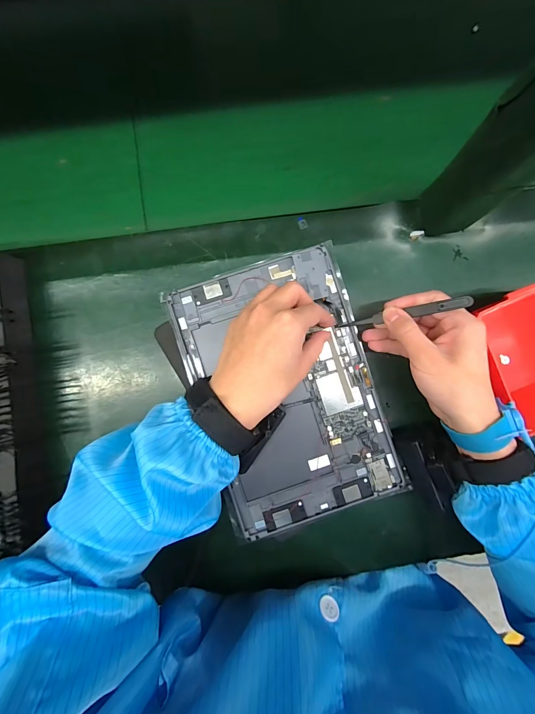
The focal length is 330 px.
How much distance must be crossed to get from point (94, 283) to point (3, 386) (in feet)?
0.415

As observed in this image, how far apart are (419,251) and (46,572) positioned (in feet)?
1.399

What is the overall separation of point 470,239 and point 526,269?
0.239 ft

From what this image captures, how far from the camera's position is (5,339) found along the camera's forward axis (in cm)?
31.6

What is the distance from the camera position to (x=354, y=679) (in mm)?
267

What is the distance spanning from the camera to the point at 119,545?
0.249 metres

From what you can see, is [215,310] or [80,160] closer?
[215,310]

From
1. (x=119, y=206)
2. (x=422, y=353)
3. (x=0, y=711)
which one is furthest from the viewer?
(x=119, y=206)

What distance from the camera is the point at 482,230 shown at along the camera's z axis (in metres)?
0.338

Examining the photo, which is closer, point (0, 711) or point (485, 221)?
point (0, 711)

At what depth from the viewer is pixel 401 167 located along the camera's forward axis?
0.337 meters

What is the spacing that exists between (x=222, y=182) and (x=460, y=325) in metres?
0.291

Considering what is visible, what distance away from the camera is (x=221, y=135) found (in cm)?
36.7

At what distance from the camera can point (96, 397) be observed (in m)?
0.356

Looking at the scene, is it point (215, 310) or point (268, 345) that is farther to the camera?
point (215, 310)

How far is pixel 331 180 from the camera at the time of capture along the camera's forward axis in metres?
0.354

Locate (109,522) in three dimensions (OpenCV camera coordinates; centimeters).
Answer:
(-11.6, 12.1, 25.3)

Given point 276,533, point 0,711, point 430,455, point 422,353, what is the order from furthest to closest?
point 276,533 > point 430,455 > point 422,353 > point 0,711

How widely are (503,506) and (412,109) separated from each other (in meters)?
0.401

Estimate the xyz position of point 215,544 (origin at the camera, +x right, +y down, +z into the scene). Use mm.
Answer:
(-54, 195, 356)

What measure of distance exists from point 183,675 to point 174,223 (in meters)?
0.396

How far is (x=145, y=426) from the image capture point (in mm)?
242

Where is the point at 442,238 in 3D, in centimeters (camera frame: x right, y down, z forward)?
(19.4, -13.2, 34.6)
